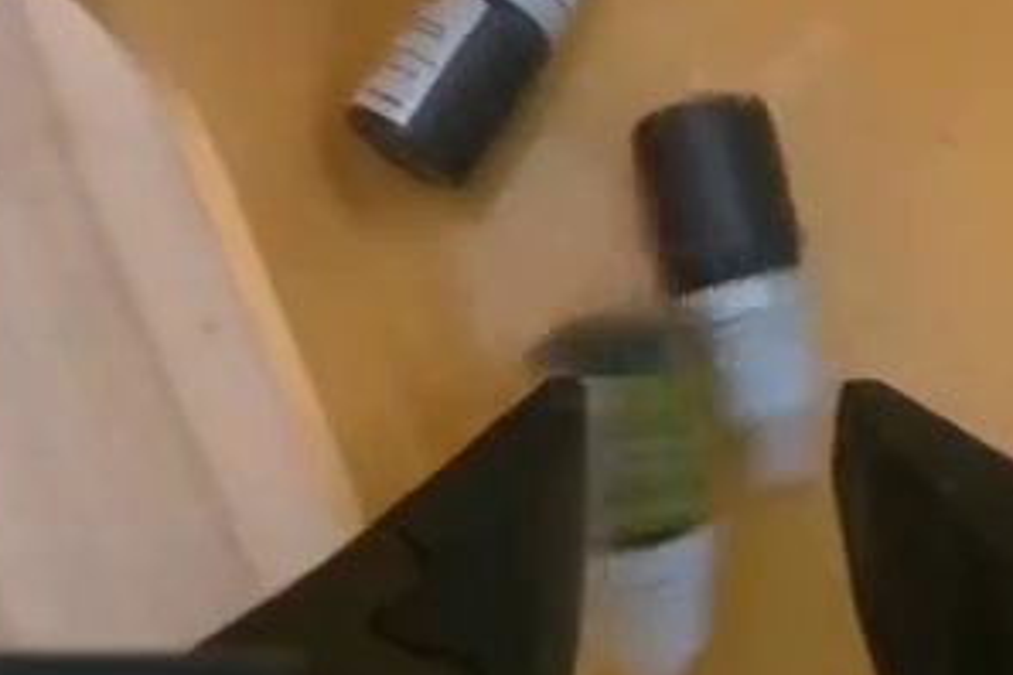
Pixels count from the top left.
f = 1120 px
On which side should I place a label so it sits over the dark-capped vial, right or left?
right

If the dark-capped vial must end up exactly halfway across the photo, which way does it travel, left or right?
left

